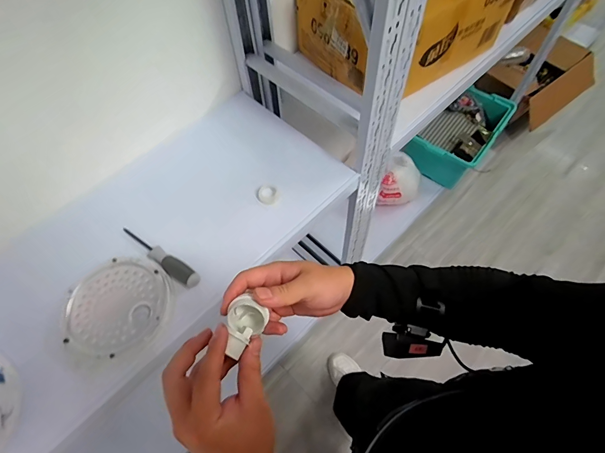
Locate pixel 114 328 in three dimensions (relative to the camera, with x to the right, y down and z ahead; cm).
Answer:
(-33.2, 18.1, 63.2)

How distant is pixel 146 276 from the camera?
67.3 centimetres

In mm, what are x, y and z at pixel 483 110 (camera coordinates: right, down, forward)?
(897, -576, 1762)

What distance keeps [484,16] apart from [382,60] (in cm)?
51.2

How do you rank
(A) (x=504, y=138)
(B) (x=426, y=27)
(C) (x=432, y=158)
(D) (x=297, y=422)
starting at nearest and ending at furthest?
(B) (x=426, y=27), (D) (x=297, y=422), (C) (x=432, y=158), (A) (x=504, y=138)

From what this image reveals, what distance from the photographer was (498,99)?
1.777 m

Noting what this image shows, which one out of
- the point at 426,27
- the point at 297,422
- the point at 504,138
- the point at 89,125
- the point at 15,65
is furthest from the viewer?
the point at 504,138

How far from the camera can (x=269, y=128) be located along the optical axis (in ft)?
2.956

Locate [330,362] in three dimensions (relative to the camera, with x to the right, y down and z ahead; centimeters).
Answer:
(11.9, 57.4, 150.1)

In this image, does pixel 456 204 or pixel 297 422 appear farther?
pixel 456 204

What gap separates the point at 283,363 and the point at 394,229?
32.01 inches

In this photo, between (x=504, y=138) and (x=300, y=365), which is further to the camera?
(x=504, y=138)

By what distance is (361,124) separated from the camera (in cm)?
69.1

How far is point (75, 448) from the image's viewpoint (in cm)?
123.3

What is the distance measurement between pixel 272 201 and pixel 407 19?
1.353 feet

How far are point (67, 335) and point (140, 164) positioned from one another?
428mm

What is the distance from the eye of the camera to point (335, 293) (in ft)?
1.279

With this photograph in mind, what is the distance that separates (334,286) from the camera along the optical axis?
38.8 cm

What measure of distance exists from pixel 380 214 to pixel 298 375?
2.689 feet

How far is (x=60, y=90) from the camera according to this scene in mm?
747

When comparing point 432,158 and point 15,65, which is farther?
point 432,158

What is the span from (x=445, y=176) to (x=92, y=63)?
1540mm

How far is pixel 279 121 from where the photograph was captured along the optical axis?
893mm
